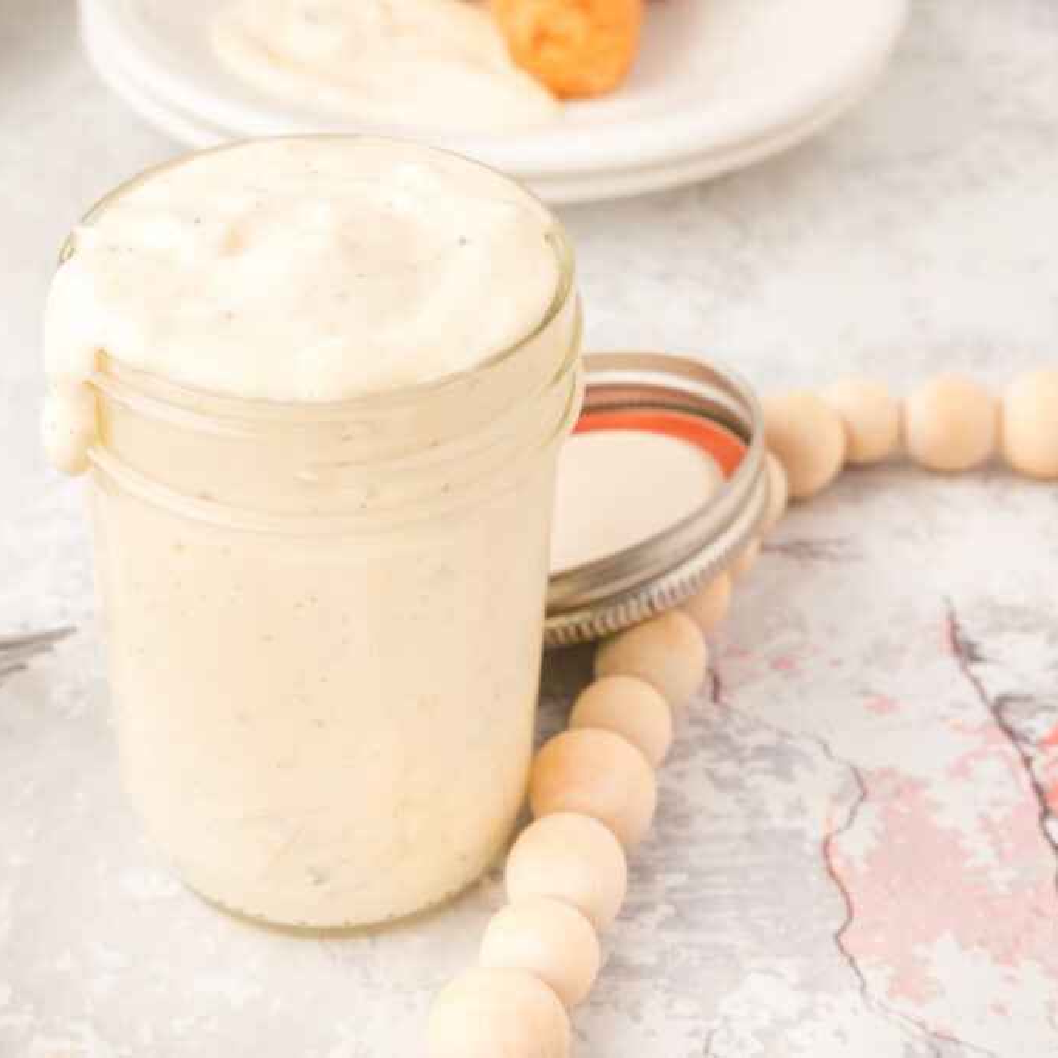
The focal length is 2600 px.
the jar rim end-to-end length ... 2.5 in
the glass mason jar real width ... 2.5 in
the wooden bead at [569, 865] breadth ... 0.7 in
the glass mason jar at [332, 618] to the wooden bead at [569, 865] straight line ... 2.3 in
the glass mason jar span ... 4.2 in
